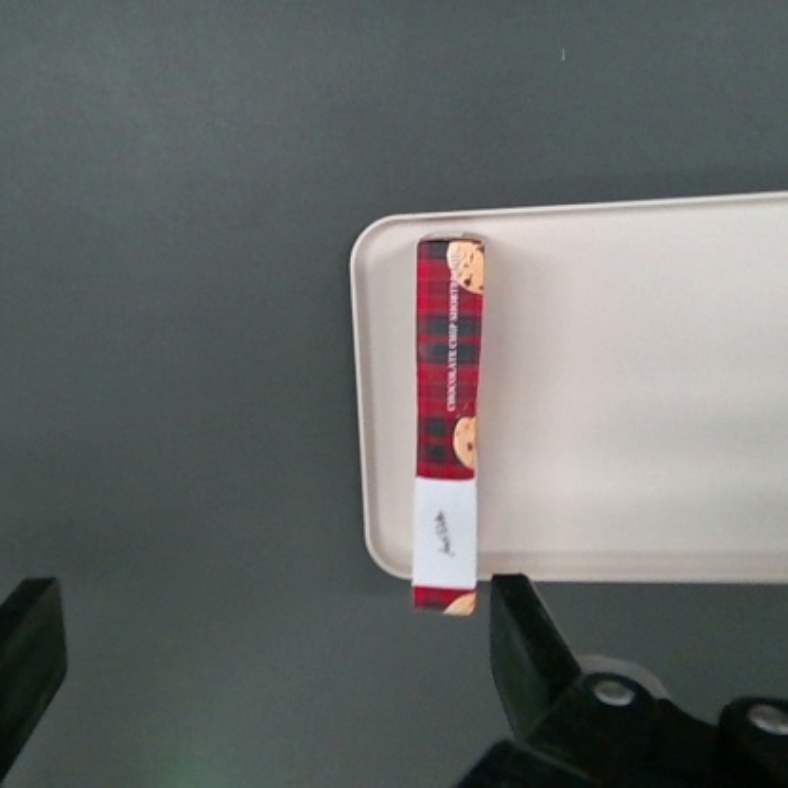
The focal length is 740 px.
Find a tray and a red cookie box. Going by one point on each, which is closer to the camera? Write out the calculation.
Tray: at (699, 391), depth ≈ 48.9 cm
Red cookie box: at (449, 423), depth ≈ 43.3 cm
Comparison: 43.3 < 48.9
Closer to the camera: red cookie box
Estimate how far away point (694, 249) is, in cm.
47.7
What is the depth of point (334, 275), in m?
0.519
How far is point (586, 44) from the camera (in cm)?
47.0
